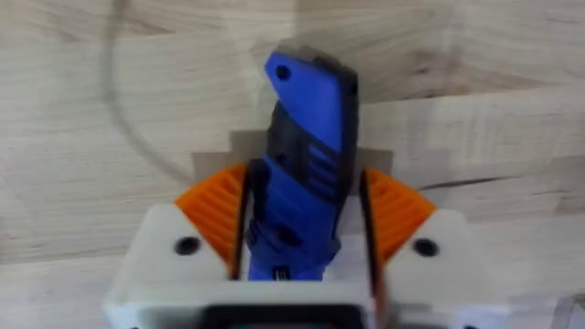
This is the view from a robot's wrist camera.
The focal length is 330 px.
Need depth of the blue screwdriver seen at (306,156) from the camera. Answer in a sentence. In camera coordinates, the blue screwdriver seen at (306,156) has a depth of 15.8 centimetres.
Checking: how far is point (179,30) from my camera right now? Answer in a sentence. Along the camera's viewing axis, point (179,30) is 16.5 centimetres out.
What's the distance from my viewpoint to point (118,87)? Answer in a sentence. Measured from the camera, point (118,87) is 17.6 centimetres away.
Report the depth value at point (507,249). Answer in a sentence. The range from the camera to point (507,249) is 24.0 centimetres.
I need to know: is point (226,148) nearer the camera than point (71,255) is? Yes.
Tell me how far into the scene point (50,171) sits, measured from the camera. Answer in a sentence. From the viewpoint of this photo, point (50,171) is 19.7 centimetres away.
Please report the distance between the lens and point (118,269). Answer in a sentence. The distance from the camera to point (118,269) comes out to 23.3 centimetres.
